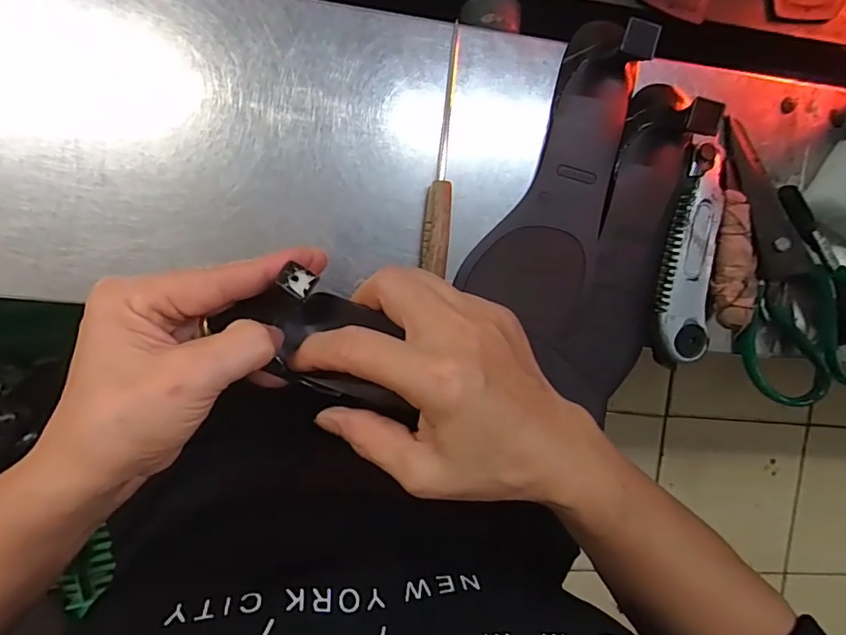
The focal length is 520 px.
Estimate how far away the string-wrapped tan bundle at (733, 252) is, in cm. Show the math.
Edge pixels: (734, 190), (734, 332)
Real size across the view ~ 9.8 cm
Size in the image = 332 - 190 = 142 px
Depth = focal length * real size / size in the image = 520 * 9.8 / 142 = 35.9 cm
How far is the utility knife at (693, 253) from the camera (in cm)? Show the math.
Edge pixels: (701, 142), (676, 364)
Real size across the view ~ 15.3 cm
Size in the image = sqrt((701 - 676)**2 + (364 - 142)**2) = 223 px
Depth = focal length * real size / size in the image = 520 * 15.3 / 223 = 35.7 cm
